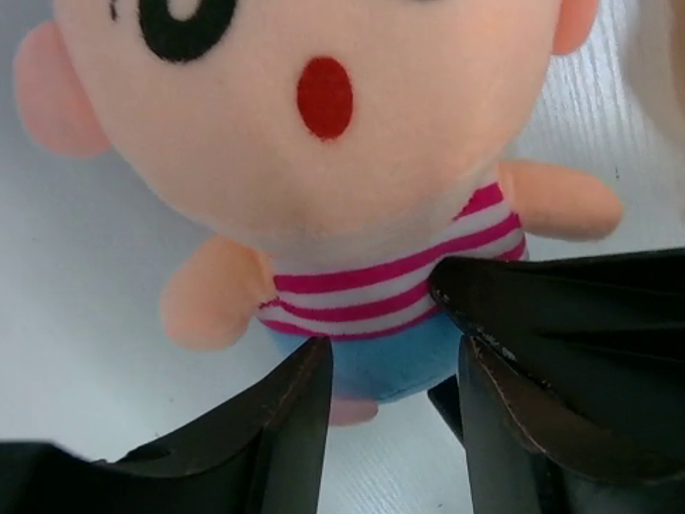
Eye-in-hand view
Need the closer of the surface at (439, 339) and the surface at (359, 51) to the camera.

The surface at (359, 51).

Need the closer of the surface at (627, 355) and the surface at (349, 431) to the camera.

The surface at (627, 355).

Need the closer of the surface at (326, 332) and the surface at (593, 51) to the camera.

The surface at (326, 332).

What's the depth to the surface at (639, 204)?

Approximately 22.7 cm.

